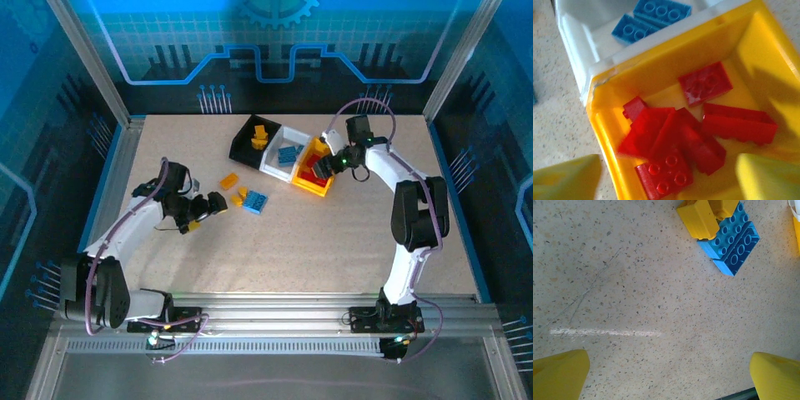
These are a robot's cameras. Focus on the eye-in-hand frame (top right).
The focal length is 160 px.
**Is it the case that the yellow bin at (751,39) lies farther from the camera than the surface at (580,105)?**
no

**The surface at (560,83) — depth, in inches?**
8.7

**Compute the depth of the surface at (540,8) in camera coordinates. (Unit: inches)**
9.8

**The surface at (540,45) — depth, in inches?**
9.3

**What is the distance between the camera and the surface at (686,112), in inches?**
6.2

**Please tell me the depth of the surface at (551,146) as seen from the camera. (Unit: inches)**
8.1

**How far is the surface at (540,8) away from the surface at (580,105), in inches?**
6.8

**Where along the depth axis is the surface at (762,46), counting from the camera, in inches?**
4.9

